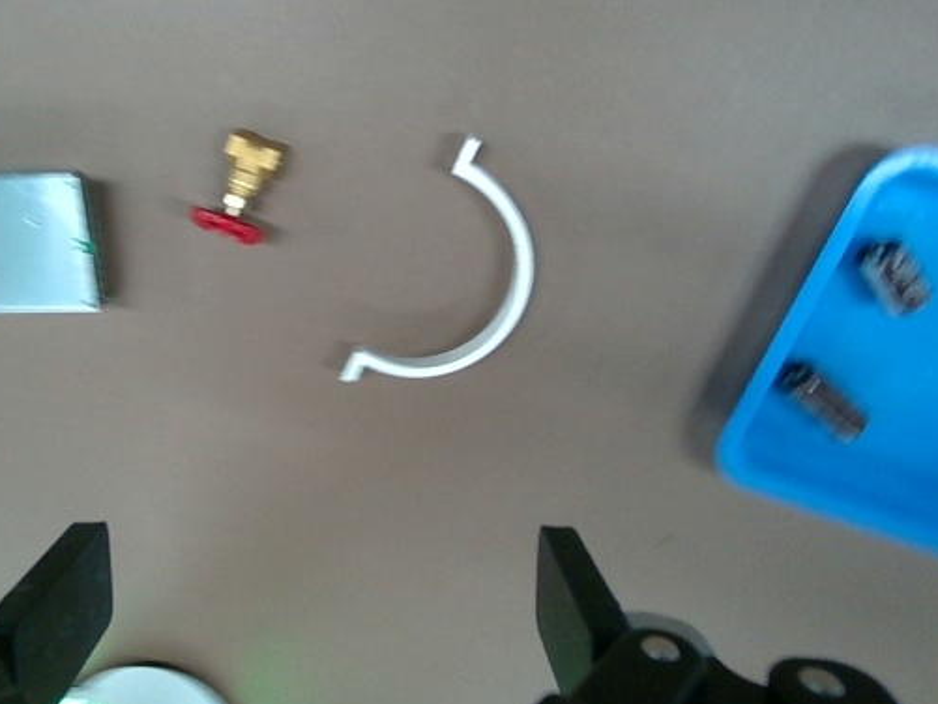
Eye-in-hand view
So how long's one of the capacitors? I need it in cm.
Maybe 5.7cm.
